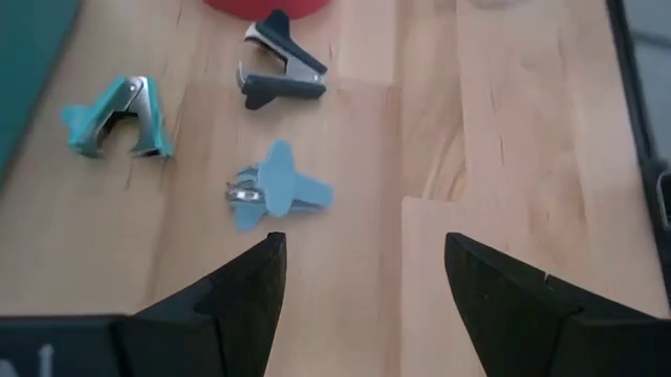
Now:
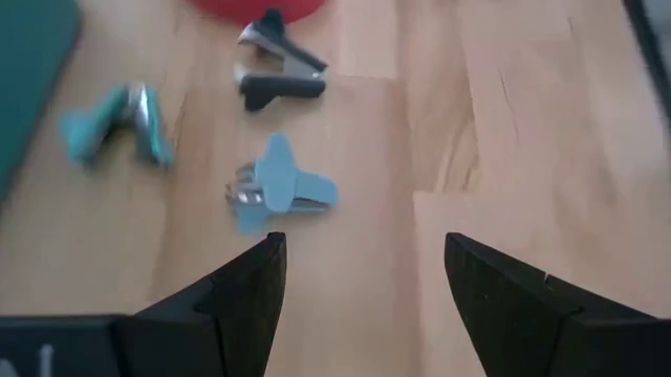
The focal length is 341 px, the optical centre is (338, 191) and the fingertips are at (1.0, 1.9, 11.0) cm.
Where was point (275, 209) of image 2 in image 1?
[275, 212]
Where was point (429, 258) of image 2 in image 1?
[412, 260]
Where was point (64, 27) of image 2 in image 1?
[64, 6]
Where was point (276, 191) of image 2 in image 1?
[277, 194]
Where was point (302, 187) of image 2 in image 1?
[301, 192]
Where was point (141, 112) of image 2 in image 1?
[143, 104]
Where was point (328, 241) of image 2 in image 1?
[320, 240]
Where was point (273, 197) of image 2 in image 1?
[274, 201]
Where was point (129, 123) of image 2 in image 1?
[129, 114]
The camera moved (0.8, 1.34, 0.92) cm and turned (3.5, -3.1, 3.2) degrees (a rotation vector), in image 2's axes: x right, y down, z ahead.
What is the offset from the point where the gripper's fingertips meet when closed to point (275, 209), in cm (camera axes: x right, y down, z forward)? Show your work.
Match in image 1: (275, 212)
Lens distortion: small
Corrected for the turn = (275, 212) rotated by (-3.5, 3.1, -3.2) degrees = (295, 236)
Parallax in y = 236 - 209 = 27 px
Pixels from centre = 236 - 191 = 45 px
Depth = (focal length · move down - pixels from centre · move ahead) / parallax = (341 · 1.34 - 45 · 0.92) / 27 = (456.94 - 41.4) / 27 = 415.54 / 27 = 15.4 cm
Right of the camera = (x - centre x) · depth / focal length = (275 - 338) · 15.4 / 341 = -2.8 cm
Down from the camera = (y - centre y) · depth / focal length = (209 - 191) · 15.4 / 341 = 0.8 cm
Offset = (right, down, depth) - fingertips = (-2.8, 0.8, 15.4) - (1.0, 1.9, 11.0) = (-3.8, -1.1, 4.4) cm
Between the fingers? no
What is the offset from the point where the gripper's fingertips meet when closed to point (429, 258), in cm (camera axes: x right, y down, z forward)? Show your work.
Match in image 1: (412, 260)
Lens distortion: small
Corrected for the turn = (412, 260) rotated by (-3.5, 3.1, -3.2) degrees = (437, 278)
Parallax in y = 278 - 258 = 20 px
Pixels from centre = 278 - 191 = 87 px
Depth = (focal length · move down - pixels from centre · move ahead) / parallax = (341 · 1.34 - 87 · 0.92) / 20 = (456.94 - 80.04) / 20 = 376.9 / 20 = 18.8 cm
Right of the camera = (x - centre x) · depth / focal length = (429 - 338) · 18.8 / 341 = 5.0 cm
Down from the camera = (y - centre y) · depth / focal length = (258 - 191) · 18.8 / 341 = 3.7 cm
Offset = (right, down, depth) - fingertips = (5.0, 3.7, 18.8) - (1.0, 1.9, 11.0) = (4.0, 1.8, 7.8) cm
Between the fingers? no
